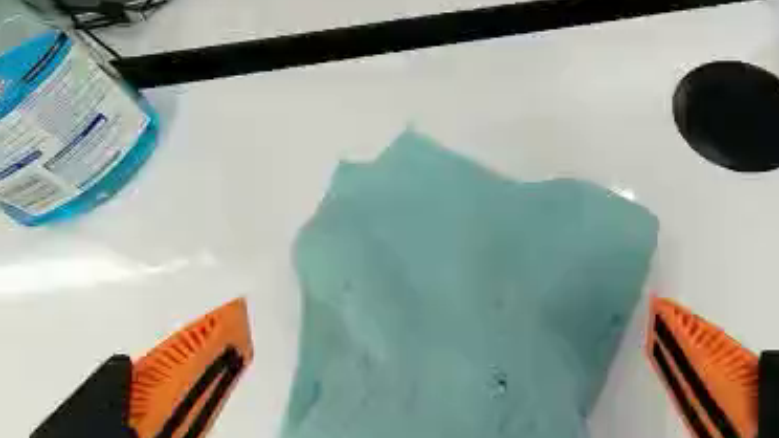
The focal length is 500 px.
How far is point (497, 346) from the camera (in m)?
0.249
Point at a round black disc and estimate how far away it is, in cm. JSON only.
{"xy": [742, 118], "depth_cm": 34.6}
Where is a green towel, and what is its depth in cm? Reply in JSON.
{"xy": [472, 294], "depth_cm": 26.6}
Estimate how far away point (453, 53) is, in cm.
37.6
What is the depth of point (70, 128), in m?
0.286
